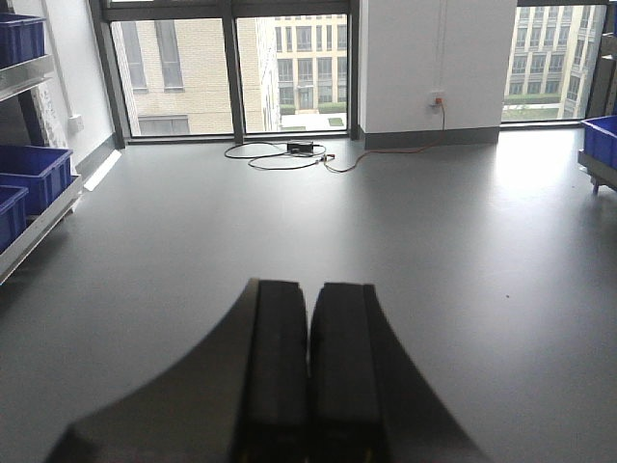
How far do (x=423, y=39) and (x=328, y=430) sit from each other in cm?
335.3

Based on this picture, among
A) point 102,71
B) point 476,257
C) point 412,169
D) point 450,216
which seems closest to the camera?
point 476,257

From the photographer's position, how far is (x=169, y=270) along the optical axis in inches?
73.66

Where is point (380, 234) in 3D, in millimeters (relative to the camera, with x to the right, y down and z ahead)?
(365, 109, 2094)

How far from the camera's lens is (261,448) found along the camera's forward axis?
7.7 centimetres

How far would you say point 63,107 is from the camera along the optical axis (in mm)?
2715

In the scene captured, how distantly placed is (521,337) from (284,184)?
1520 millimetres

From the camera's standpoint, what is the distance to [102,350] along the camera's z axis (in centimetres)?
146.6

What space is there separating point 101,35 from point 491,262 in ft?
9.446

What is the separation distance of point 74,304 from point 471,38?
2800mm

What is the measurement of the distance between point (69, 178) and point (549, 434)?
2090 mm

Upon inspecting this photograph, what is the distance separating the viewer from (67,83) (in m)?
2.796

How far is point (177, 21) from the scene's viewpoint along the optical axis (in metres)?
3.408

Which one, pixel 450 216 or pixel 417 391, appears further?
pixel 450 216

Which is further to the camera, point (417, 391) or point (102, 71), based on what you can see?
point (102, 71)

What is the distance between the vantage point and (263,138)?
11.686 ft

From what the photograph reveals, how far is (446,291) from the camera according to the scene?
5.545 feet

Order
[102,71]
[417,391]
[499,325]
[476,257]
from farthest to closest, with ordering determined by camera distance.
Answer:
[102,71] → [476,257] → [499,325] → [417,391]

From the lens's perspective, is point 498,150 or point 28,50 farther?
point 498,150

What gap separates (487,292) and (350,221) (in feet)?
2.398

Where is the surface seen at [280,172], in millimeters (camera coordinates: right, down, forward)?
(-104, -229, 2861)

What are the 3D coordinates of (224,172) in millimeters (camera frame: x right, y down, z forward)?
(-444, -231, 2887)

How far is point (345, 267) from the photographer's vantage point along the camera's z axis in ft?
6.093
